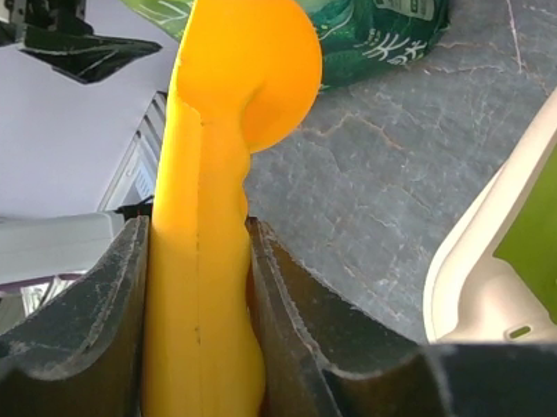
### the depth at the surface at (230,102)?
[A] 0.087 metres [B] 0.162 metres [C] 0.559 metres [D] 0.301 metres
B

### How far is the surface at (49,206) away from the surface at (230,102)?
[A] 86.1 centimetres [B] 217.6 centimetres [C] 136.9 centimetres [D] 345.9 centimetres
A

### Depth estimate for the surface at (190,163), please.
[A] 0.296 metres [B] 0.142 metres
B

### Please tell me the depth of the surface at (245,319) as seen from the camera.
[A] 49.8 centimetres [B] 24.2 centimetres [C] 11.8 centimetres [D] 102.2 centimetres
C

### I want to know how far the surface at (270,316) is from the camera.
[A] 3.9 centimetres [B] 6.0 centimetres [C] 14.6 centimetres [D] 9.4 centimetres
D

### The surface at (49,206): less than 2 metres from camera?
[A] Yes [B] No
A

